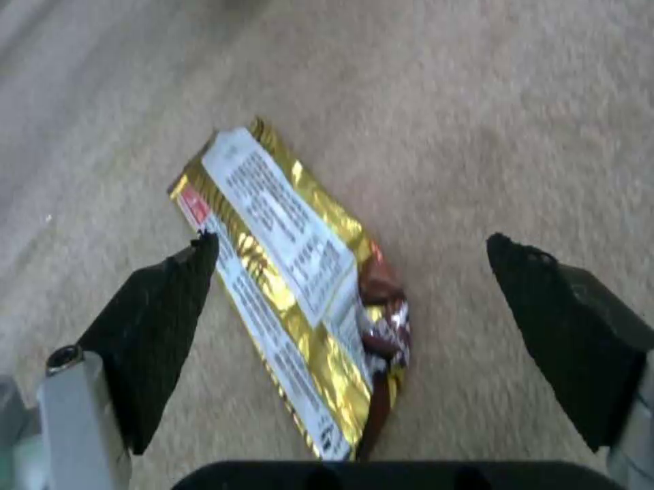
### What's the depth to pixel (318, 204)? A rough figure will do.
approx. 0.18m

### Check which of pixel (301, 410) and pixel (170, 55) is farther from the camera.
pixel (170, 55)

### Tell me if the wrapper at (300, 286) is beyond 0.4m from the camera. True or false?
false

